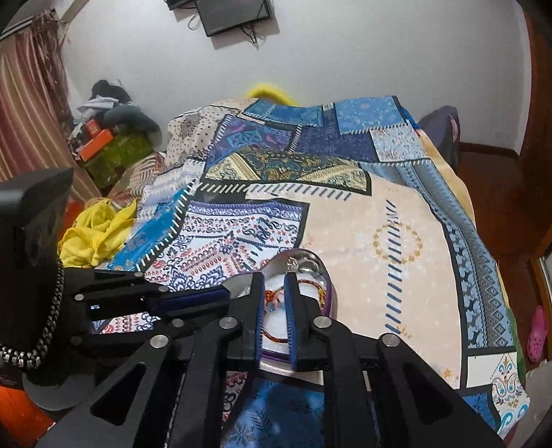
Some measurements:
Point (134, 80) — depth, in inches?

It's 45.6 inches away.

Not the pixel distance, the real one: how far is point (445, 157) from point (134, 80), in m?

I get 2.155 metres.

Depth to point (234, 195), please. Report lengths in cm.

29.4 centimetres or so.

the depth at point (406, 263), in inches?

7.1 inches from the camera.

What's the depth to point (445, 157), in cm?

Around 93.3 centimetres.

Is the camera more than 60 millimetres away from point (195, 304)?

Yes.

